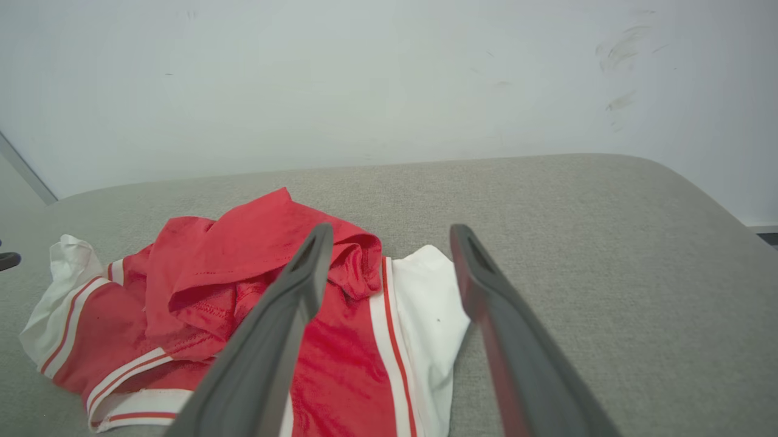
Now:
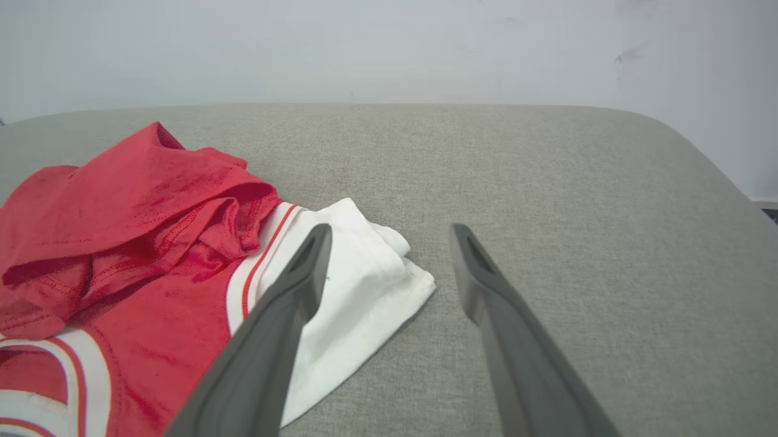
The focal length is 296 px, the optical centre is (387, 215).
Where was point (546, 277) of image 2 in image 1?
[556, 318]
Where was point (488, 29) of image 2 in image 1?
[485, 92]
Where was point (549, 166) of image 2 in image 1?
[551, 214]
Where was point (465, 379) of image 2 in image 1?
[490, 416]
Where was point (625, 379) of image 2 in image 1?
[637, 410]
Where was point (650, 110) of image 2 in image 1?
[647, 148]
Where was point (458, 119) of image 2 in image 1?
[465, 175]
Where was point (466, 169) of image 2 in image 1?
[476, 222]
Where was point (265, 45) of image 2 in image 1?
[291, 120]
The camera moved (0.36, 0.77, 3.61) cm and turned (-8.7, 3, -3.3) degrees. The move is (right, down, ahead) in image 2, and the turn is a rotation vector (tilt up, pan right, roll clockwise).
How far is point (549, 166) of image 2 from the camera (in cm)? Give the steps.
In image 1: (551, 214)
Lens distortion: small
Without the rotation = (551, 214) rotated by (8.7, -3, 3.3) degrees = (534, 178)
Disparity in x = 534 - 549 = -15 px
Pixels from centre = 534 - 387 = 147 px
Depth = (focal length * move right - pixels from centre * move ahead) / disparity = (296 * 0.36 - 147 * 3.61) / (-15) = (106.56 - 530.67) / (-15) = -424.11 / (-15) = 28.3 cm
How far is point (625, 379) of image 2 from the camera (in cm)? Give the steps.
In image 1: (637, 410)
Lens distortion: too large to triangulate
Depth by eye ≈ 15.7 cm
